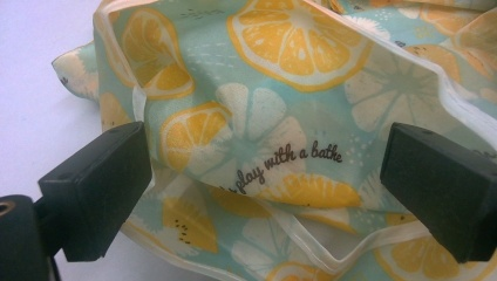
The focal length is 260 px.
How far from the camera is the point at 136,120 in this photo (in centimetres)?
10.0

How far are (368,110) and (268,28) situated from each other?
0.05 m

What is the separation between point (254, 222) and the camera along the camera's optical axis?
0.10m

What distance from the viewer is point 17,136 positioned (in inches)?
5.59

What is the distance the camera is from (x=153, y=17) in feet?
0.32

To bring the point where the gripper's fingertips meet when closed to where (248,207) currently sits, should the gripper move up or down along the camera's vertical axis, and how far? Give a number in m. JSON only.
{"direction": "down", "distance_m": 0.031}

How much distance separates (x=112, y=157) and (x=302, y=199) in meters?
0.06

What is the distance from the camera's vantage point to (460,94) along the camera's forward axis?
112mm

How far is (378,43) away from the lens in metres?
0.08

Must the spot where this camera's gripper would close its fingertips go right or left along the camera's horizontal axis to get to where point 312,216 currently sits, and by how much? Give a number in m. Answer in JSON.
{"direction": "right", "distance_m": 0.019}

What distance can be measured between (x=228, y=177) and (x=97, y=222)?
42 millimetres

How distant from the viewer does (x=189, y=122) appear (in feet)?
0.32

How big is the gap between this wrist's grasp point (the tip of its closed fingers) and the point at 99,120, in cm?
9.8

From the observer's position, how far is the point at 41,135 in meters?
0.14

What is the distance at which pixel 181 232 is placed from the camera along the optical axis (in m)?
0.10

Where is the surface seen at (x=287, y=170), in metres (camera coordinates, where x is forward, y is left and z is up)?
(0.093, -0.014, -0.011)

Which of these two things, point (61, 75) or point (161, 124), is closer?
point (161, 124)

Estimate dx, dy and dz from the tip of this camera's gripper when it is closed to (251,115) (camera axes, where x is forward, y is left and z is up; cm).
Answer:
(-1.8, 0.4, 0.4)

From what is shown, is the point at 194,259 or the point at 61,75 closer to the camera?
the point at 194,259

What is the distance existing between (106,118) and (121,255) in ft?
0.20

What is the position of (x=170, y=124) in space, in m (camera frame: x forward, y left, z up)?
(0.099, 0.030, 0.006)

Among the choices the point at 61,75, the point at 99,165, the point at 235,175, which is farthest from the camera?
the point at 61,75

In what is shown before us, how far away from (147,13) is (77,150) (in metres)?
0.09

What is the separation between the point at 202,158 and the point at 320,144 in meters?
0.04

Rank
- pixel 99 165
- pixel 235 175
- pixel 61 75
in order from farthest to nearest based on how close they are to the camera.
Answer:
pixel 61 75 → pixel 235 175 → pixel 99 165

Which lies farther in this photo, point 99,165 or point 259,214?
point 259,214

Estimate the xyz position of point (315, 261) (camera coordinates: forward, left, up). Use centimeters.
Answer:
(8.9, -2.4, -4.3)
